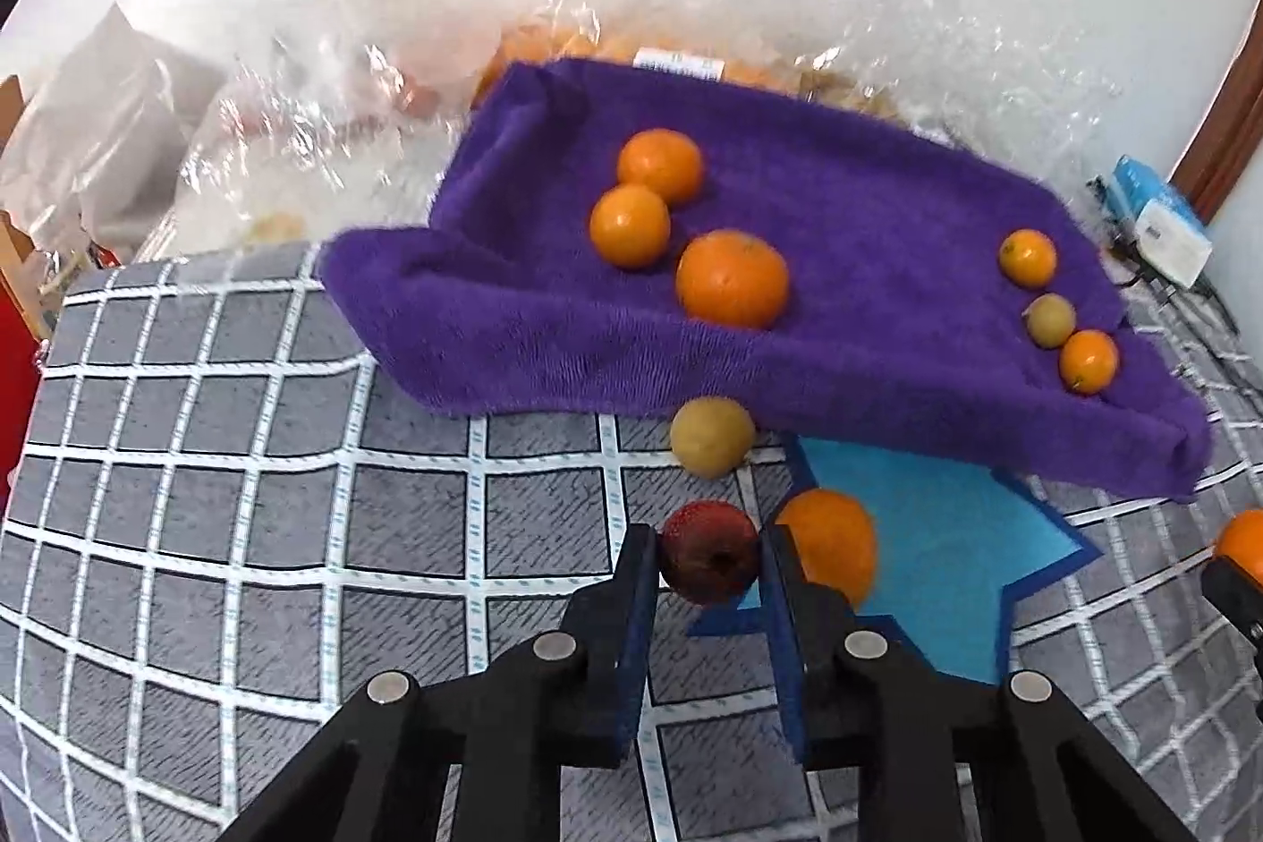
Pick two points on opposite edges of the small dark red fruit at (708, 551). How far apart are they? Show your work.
Actual span ≈ 2.3 cm
Edges: (703, 499), (714, 605)
Span in the image = sqrt((714 - 703)^2 + (605 - 499)^2) = 107 px
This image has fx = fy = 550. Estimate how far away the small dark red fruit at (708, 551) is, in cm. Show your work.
Distance from the camera = focal length * actual span / span in the image = 550 * 2.3 / 107 = 11.8 cm
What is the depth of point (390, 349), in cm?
14.4
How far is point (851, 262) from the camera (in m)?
0.247
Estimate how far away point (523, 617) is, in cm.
13.6
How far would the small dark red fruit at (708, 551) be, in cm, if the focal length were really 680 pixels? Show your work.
Distance from the camera = focal length * actual span / span in the image = 680 * 2.3 / 107 = 14.6 cm
